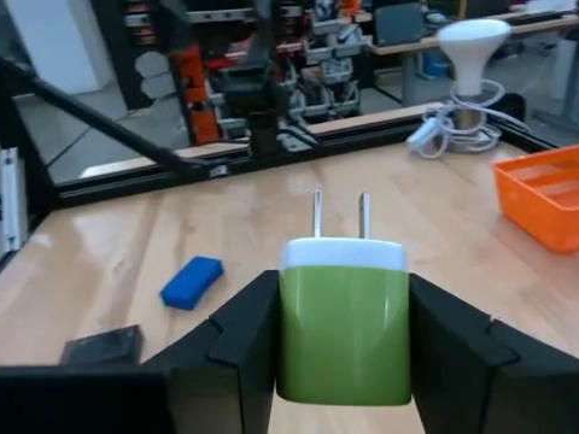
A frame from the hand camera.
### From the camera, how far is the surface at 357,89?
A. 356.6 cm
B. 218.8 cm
B

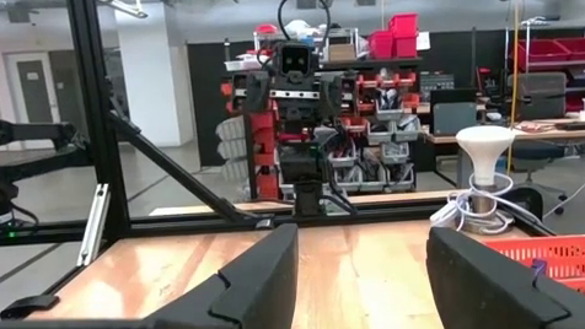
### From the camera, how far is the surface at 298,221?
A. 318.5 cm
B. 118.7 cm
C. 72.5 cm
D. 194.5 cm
C

